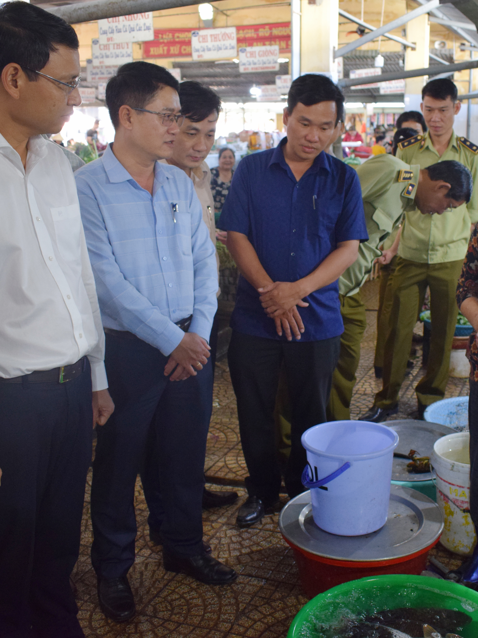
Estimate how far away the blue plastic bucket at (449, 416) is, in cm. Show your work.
Edge pixels: (423, 413), (468, 413)
True size ≈ 25.5 cm
Size in pixels = 468 - 423 = 45 px
Focal length ≈ 620 px
Distance from the camera = focal length * true size / size in pixels = 620 * 25.5 / 45 = 351.3 cm
